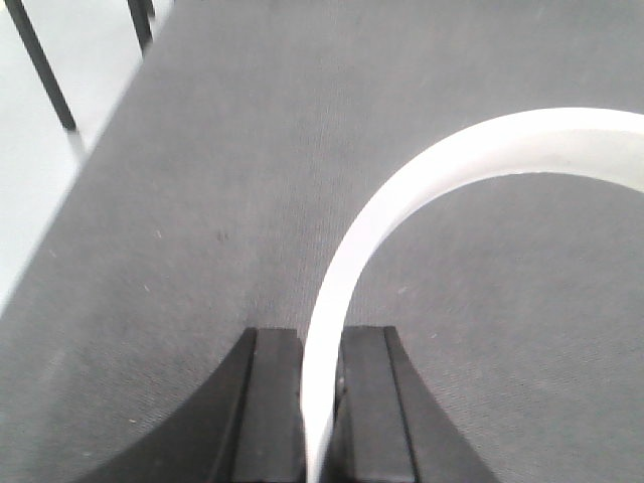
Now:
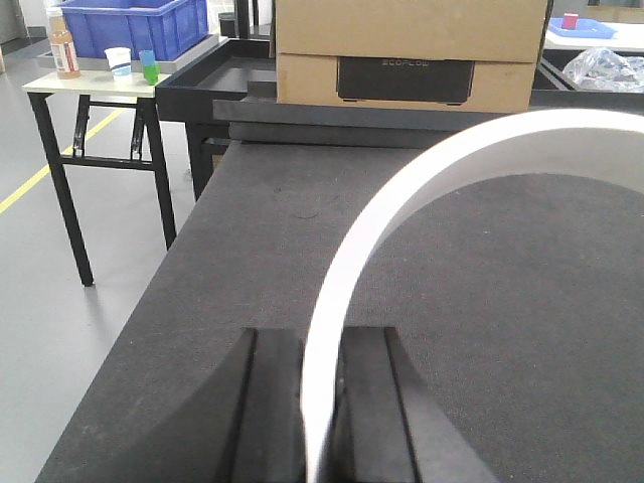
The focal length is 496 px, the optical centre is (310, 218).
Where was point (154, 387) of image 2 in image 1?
[82, 334]
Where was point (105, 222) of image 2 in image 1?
[82, 52]
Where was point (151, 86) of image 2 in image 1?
out of view
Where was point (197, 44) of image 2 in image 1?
out of view
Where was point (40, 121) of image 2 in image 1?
out of view
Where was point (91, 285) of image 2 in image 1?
[73, 129]
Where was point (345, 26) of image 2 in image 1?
out of view
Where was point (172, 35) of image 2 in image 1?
out of view
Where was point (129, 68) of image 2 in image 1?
out of view
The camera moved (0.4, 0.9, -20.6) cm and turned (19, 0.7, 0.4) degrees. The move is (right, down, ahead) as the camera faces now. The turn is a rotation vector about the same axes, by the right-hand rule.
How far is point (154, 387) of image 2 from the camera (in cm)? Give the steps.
Same point in image 1: (82, 334)
Lens distortion: small
Corrected for the turn = (82, 334) rotated by (-19, -0.7, -0.4) degrees = (41, 533)
Parallax in y = 533 − 387 = 146 px
Pixels from centre = 533 − 218 = 315 px
Depth = (focal length × move down − pixels from centre × move ahead) ÷ parallax = (496 × 0.9 − 315 × (-20.6)) ÷ 146 = (446.4 − (-6489)) ÷ 146 = 6935.4 ÷ 146 = 47.5 cm
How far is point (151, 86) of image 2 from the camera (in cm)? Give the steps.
Same point in image 1: out of view, so can't triangulate
Depth by eye ≈ 157.7 cm
